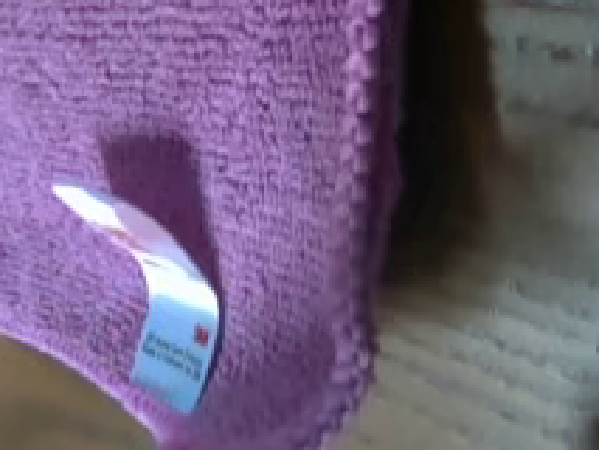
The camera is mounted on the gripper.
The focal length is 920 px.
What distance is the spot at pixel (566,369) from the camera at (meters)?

Roughly 0.094 m.

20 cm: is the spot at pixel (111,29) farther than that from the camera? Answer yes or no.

No.

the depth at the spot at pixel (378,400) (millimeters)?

Roughly 118 mm.

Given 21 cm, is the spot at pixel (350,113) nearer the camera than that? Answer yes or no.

Yes.

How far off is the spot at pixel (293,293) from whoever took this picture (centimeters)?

Roughly 10.9 cm.

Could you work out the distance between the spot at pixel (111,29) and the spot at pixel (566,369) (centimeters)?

Roughly 6.8 cm.

